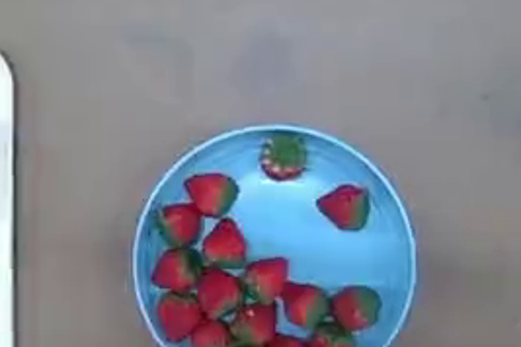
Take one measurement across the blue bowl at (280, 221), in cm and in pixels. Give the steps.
True size ≈ 19.8 cm
Opposite edges: (133, 263), (414, 263)
Size in the image = 414 − 133 = 281 px
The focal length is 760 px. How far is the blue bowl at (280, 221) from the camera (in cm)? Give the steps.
Depth = focal length × true size / size in the image = 760 × 19.8 / 281 = 53.6 cm
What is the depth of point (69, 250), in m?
0.561
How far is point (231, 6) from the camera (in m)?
0.520
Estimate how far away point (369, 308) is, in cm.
53.3
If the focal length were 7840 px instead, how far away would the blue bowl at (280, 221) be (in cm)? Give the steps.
Depth = focal length × true size / size in the image = 7840 × 19.8 / 281 = 552.4 cm
